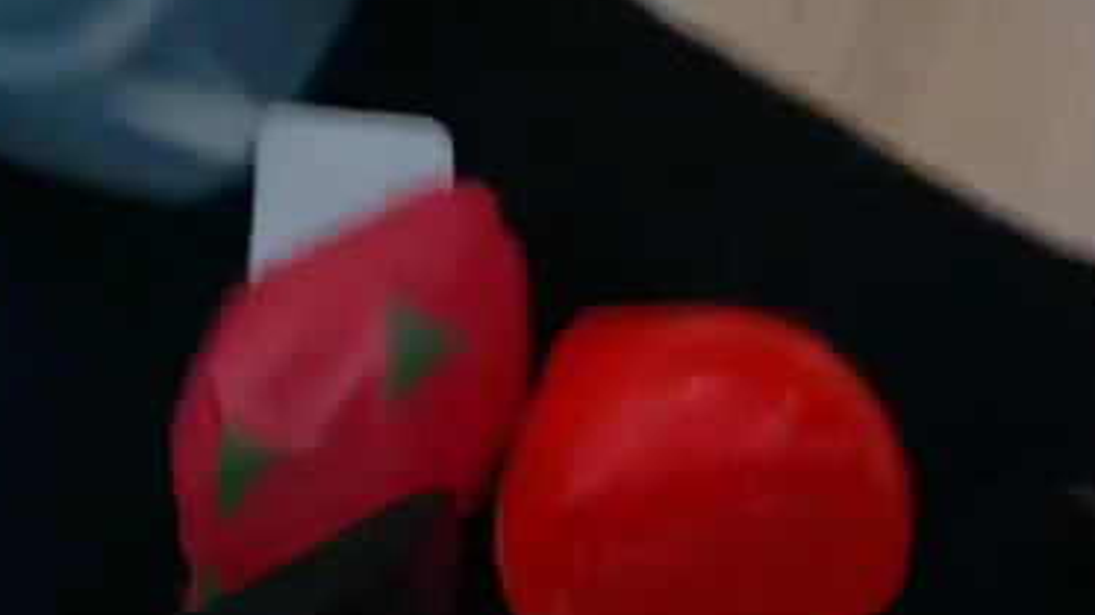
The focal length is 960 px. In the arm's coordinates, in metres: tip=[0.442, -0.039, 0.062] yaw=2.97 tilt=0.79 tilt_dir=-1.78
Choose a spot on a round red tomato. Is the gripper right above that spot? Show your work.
Round red tomato: pixel (704, 504)
Spot straight below the gripper: (755, 558)
Gap right in the picture ≈ -0.007 m
Gap up in the picture ≈ 0.006 m
Picture right, in the arm's axes = (cos(yaw), sin(yaw)) = (cos(2.97), sin(2.97)) = (-0.985, 0.171)
Picture up, in the arm's axes = (-sin(yaw), cos(yaw)) = (-0.171, -0.985)
Move = gap right * picture right + gap up * picture up = -0.007 * (-0.985, 0.171) + 0.006 * (-0.171, -0.985) = (0.006, -0.007) m
New position = tip + move = (0.442, -0.039) + (0.006, -0.007) = (0.448, -0.046) m
Distance to move = sqrt(0.006^2 + (-0.007)^2) = 0.009 m
Lined up (within 0.02 m)? 0.009 < 0.02, so yes
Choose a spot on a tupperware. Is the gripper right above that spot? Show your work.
Tupperware: pixel (51, 13)
Spot straight below the gripper: (755, 558)
Gap right in the picture ≈ -0.092 m
Gap up in the picture ≈ 0.064 m
Picture right, in the arm's axes = (cos(yaw), sin(yaw)) = (cos(2.97), sin(2.97)) = (-0.985, 0.171)
Picture up, in the arm's axes = (-sin(yaw), cos(yaw)) = (-0.171, -0.985)
Move = gap right * picture right + gap up * picture up = -0.092 * (-0.985, 0.171) + 0.064 * (-0.171, -0.985) = (0.080, -0.079) m
New position = tip + move = (0.442, -0.039) + (0.080, -0.079) = (0.522, -0.118) m
Distance to move = sqrt(0.080^2 + (-0.079)^2) = 0.112 m
Lined up (within 0.02 m)? 0.112 >= 0.02, so no
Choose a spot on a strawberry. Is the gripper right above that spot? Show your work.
Strawberry: pixel (345, 389)
Spot straight below the gripper: (755, 558)
Gap right in the picture ≈ -0.055 m
Gap up in the picture ≈ 0.022 m
Picture right, in the arm's axes = (cos(yaw), sin(yaw)) = (cos(2.97), sin(2.97)) = (-0.985, 0.171)
Picture up, in the arm's axes = (-sin(yaw), cos(yaw)) = (-0.171, -0.985)
Move = gap right * picture right + gap up * picture up = -0.055 * (-0.985, 0.171) + 0.022 * (-0.171, -0.985) = (0.050, -0.031) m
New position = tip + move = (0.442, -0.039) + (0.050, -0.031) = (0.492, -0.070) m
Distance to move = sqrt(0.050^2 + (-0.031)^2) = 0.059 m
Lined up (within 0.02 m)? 0.059 >= 0.02, so no
